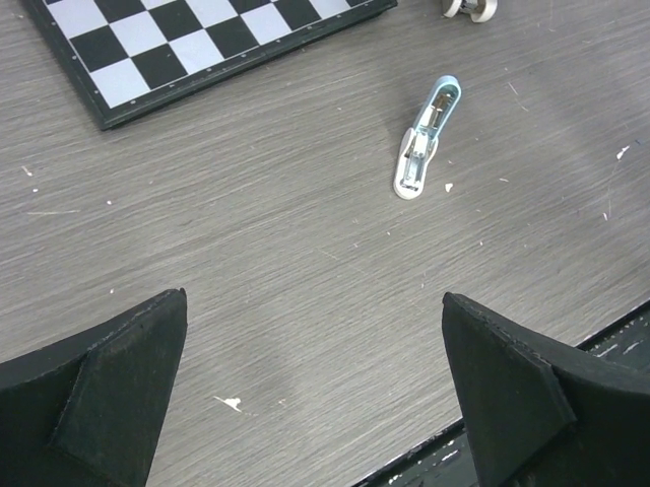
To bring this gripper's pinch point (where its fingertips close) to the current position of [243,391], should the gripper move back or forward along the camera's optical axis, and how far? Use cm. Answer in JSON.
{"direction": "forward", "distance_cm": 19.1}

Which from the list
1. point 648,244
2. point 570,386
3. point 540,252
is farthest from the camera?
point 648,244

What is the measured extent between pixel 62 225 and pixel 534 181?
0.44m

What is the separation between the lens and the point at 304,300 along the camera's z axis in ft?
1.21

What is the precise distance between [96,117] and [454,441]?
1.299 ft

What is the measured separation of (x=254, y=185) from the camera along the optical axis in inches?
15.11

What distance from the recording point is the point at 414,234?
0.41m

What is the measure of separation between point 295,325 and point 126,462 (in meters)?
0.26

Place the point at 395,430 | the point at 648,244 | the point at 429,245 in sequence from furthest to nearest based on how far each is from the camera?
1. the point at 648,244
2. the point at 429,245
3. the point at 395,430

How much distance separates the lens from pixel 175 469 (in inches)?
12.42

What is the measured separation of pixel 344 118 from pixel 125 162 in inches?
7.93

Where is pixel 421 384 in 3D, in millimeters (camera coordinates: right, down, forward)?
(83, 120, 375)

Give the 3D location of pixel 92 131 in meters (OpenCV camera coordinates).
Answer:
(-0.193, -0.093, 0.362)

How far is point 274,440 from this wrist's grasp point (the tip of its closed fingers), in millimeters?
232

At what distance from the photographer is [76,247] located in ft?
1.10

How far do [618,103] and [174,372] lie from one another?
58.1cm

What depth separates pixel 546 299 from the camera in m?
0.42

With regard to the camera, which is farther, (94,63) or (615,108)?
(615,108)

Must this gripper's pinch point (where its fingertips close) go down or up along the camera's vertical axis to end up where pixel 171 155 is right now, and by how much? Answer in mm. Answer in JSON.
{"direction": "up", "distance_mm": 94}

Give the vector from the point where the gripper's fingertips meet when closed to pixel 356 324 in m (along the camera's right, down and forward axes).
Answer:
(0.031, 0.050, 0.225)

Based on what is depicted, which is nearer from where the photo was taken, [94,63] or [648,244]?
[94,63]

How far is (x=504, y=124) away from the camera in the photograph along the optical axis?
467 mm

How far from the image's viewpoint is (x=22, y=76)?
14.14 inches

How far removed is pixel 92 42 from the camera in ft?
1.18

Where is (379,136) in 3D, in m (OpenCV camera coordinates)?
(0.052, -0.104, 0.426)

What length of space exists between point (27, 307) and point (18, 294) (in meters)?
0.01
